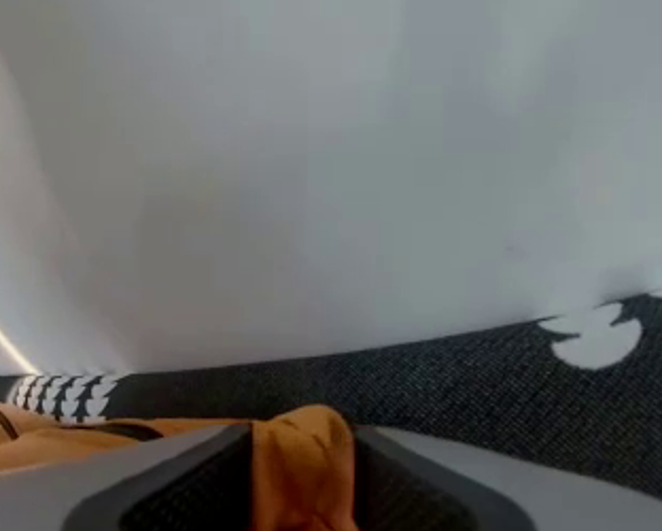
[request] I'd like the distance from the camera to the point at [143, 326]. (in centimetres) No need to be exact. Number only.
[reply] 22
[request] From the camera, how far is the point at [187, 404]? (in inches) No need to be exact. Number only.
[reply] 9
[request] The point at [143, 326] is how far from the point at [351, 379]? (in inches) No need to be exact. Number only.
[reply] 6
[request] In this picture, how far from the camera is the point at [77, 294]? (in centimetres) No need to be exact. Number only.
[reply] 22
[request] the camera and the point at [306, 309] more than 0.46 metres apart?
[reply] no
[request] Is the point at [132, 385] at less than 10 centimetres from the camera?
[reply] no
